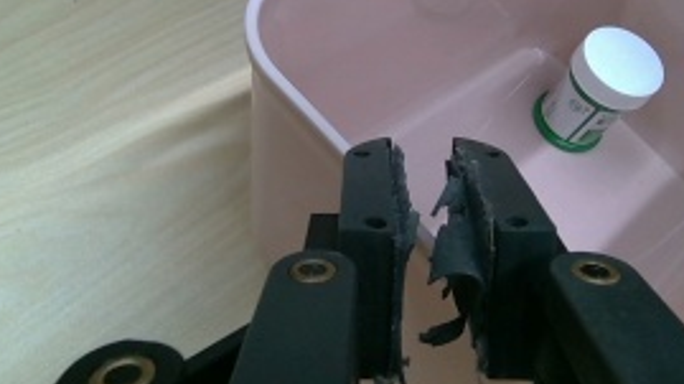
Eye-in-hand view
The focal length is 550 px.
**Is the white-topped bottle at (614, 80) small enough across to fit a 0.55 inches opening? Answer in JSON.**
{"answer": false}

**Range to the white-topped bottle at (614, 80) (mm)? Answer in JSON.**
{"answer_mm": 245}

